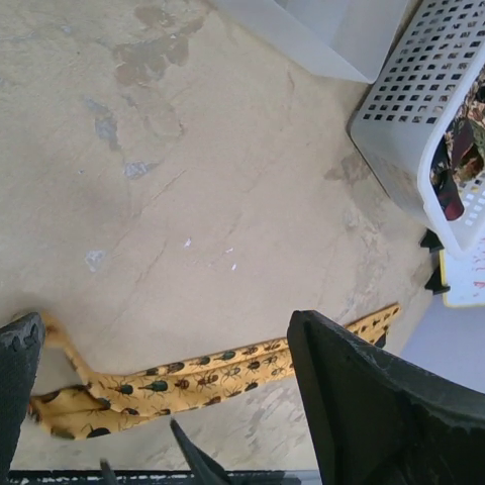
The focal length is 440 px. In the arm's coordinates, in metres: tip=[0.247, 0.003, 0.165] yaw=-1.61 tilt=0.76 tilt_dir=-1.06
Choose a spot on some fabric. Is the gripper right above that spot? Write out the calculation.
Fabric: at (91, 409)
Spot straight below the gripper: (15, 197)
Gap right in the picture ≈ 0.029 m
Gap up in the picture ≈ -0.192 m
Picture right, in the arm's axes = (cos(yaw), sin(yaw)) = (cos(-1.61), sin(-1.61)) = (-0.039, -0.999)
Picture up, in the arm's axes = (-sin(yaw), cos(yaw)) = (0.999, -0.039)
Move = gap right × picture right + gap up × picture up = 0.029 × (-0.039, -0.999) + (-0.192) × (0.999, -0.039) = (-0.193, -0.021) m
New position = tip + move = (0.247, 0.003) + (-0.193, -0.021) = (0.054, -0.018) m
Distance to move = √((-0.193)² + (-0.021)²) = 0.194 m
Lined up (within 0.02 m)? 0.194 ≥ 0.02, so no
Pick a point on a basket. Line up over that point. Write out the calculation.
Basket: at (403, 116)
Spot straight below the gripper: (15, 197)
Gap right in the picture ≈ 0.322 m
Gap up in the picture ≈ 0.024 m
Picture right, in the arm's axes = (cos(yaw), sin(yaw)) = (cos(-1.61), sin(-1.61)) = (-0.039, -0.999)
Picture up, in the arm's axes = (-sin(yaw), cos(yaw)) = (0.999, -0.039)
Move = gap right × picture right + gap up × picture up = 0.322 × (-0.039, -0.999) + 0.024 × (0.999, -0.039) = (0.011, -0.323) m
New position = tip + move = (0.247, 0.003) + (0.011, -0.323) = (0.258, -0.320) m
Distance to move = √(0.011² + (-0.323)²) = 0.323 m
Lined up before the move (within 0.02 m)? 0.323 ≥ 0.02, so no
